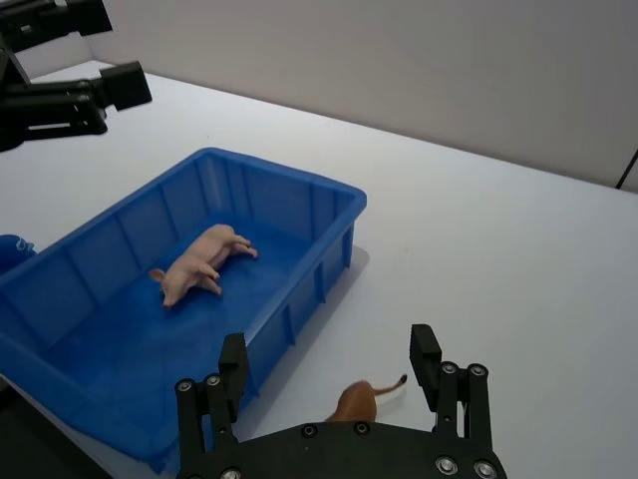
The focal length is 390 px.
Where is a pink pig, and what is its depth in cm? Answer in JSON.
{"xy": [191, 269], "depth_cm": 32.3}
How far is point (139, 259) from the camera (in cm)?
34.3
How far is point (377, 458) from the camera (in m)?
0.102
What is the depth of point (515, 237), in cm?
39.3
